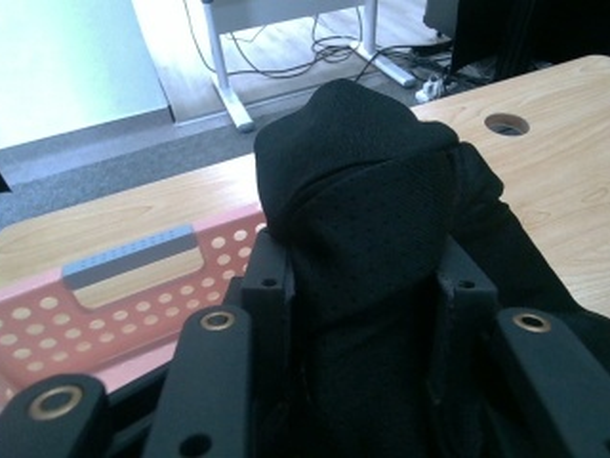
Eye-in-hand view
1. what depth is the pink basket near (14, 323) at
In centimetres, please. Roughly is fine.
Close to 25 cm.
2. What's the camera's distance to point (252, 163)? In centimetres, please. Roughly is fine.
Estimated at 45 cm.
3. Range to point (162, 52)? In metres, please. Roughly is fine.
That's 2.29 m.
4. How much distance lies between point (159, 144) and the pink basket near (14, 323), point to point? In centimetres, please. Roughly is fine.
Somewhere around 153 cm.
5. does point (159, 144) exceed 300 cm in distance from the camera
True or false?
False.
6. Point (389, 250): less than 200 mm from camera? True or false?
True.
